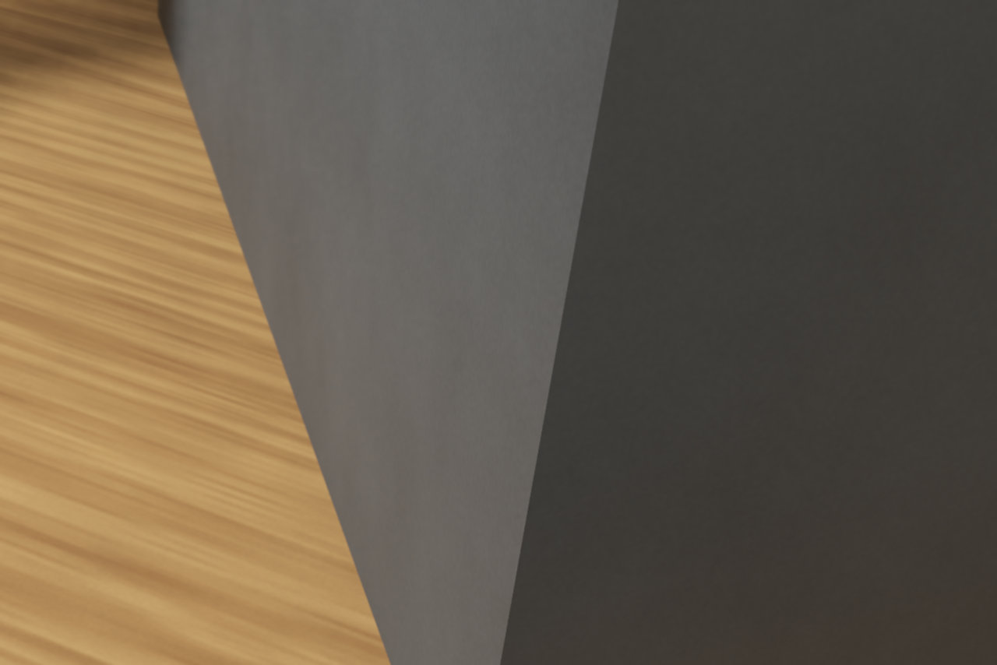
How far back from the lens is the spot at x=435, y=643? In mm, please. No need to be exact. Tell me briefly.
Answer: Around 223 mm.
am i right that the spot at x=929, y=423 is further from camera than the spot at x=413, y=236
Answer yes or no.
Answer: No
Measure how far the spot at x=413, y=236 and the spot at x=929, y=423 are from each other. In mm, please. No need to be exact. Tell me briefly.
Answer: Around 82 mm, point to point.
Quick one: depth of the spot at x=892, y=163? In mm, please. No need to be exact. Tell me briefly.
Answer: It's roughly 173 mm from the lens.
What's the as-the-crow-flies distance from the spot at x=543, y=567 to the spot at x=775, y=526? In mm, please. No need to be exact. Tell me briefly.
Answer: Somewhere around 33 mm.
